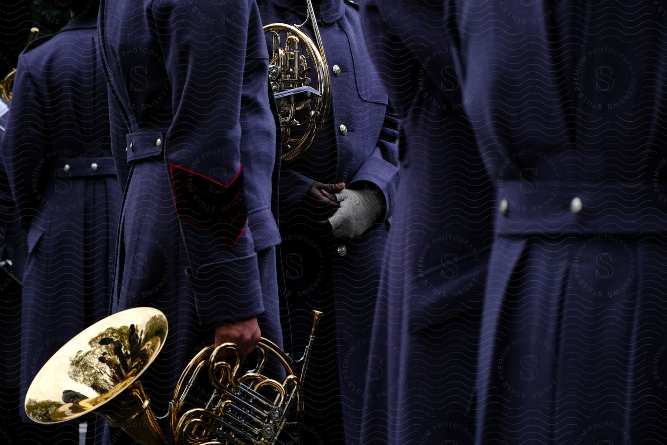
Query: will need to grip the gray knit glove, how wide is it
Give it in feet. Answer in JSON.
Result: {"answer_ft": 0.4}
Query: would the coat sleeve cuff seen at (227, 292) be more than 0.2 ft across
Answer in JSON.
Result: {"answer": true}
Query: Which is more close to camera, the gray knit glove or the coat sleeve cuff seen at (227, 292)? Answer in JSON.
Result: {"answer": "coat sleeve cuff"}
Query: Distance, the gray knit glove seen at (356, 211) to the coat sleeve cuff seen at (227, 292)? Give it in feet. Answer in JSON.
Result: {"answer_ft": 2.1}
